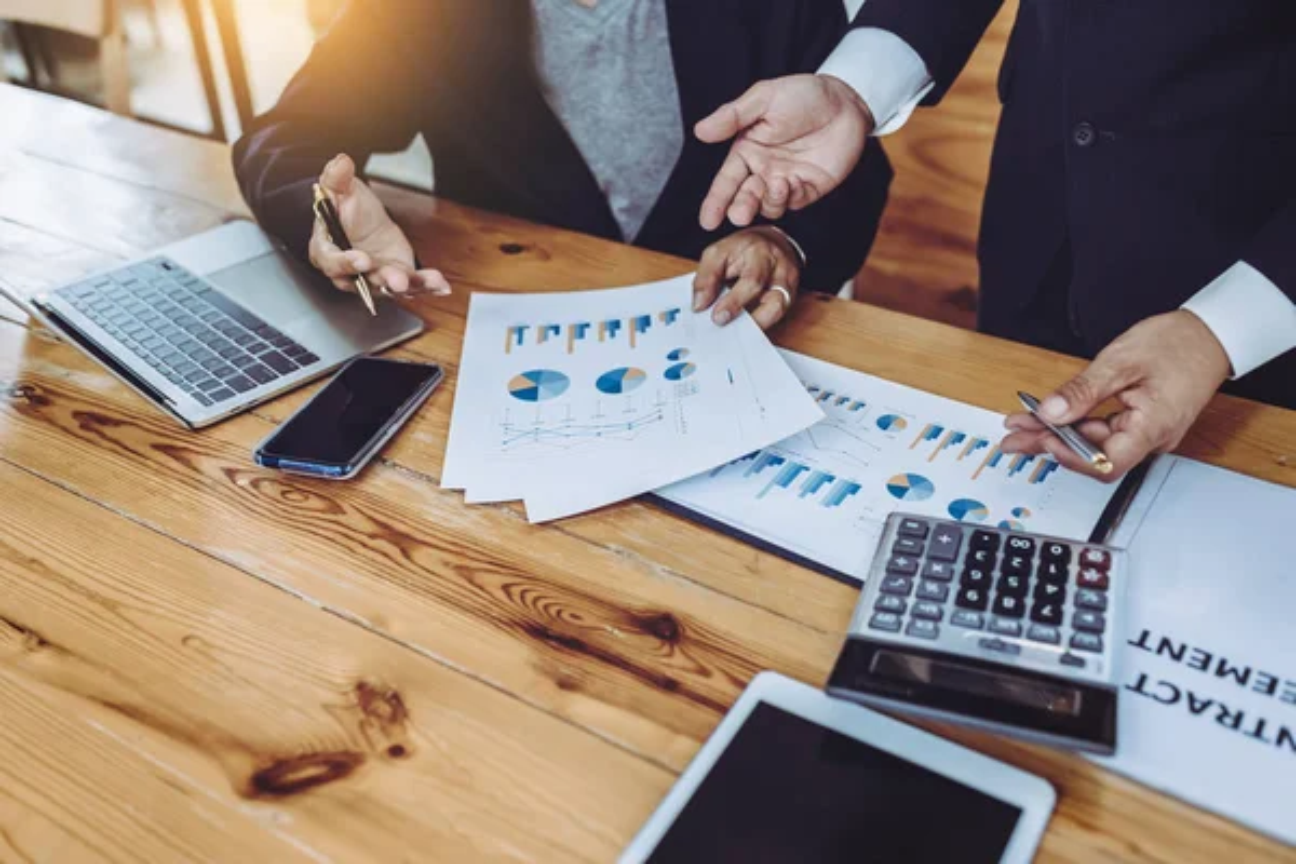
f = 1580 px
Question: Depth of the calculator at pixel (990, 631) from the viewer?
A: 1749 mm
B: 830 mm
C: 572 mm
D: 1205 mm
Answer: B

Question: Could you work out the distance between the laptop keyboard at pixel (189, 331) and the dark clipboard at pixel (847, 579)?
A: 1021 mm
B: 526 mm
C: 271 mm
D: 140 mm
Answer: B

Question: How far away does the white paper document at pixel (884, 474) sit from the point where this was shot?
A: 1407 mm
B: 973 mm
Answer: B

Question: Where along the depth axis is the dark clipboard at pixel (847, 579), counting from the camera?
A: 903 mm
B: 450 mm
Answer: A

